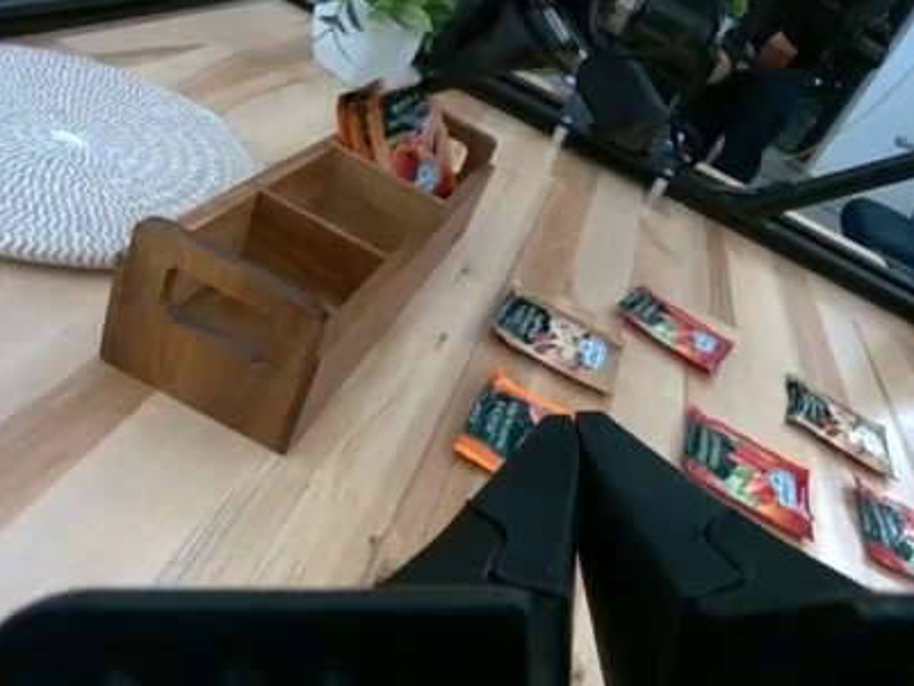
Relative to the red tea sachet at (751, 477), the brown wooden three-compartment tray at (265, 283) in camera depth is closer.
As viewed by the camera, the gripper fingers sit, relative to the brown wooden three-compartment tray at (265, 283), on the right.
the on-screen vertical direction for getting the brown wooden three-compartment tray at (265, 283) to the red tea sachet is down
